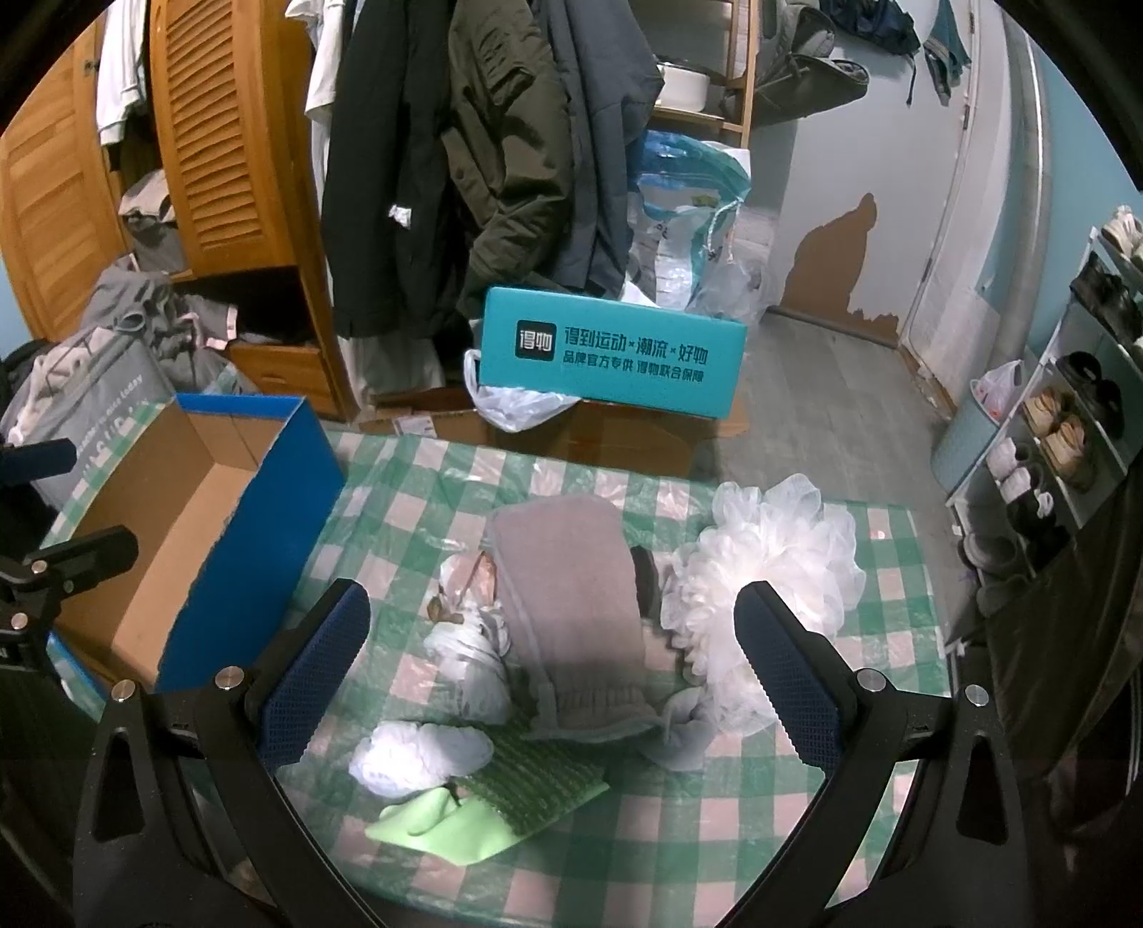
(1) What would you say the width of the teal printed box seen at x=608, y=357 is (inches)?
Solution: I'd estimate 5.2 inches.
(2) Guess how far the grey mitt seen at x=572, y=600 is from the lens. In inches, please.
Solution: 11.5 inches, roughly.
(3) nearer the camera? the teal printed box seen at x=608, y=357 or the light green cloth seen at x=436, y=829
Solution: The light green cloth, it seems.
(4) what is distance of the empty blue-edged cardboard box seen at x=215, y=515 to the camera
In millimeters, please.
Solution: 384 millimeters.
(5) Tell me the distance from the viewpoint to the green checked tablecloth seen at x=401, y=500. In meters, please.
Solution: Looks like 0.388 meters.
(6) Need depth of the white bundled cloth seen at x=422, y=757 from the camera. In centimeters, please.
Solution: 21.6 centimeters, roughly.
